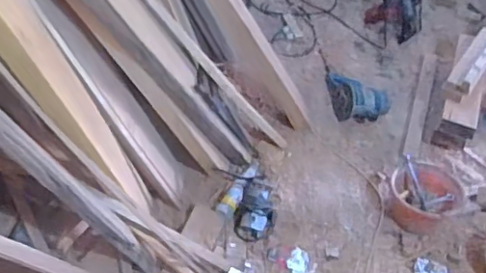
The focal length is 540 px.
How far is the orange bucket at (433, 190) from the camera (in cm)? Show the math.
Endpoints: (387, 200), (466, 199)
Actual size ≈ 27.0 cm
Apparent size = √((466 - 387)² + (200 - 199)²) = 79 px
Depth = focal length × actual size / apparent size = 540 × 27.0 / 79 = 184.6 cm
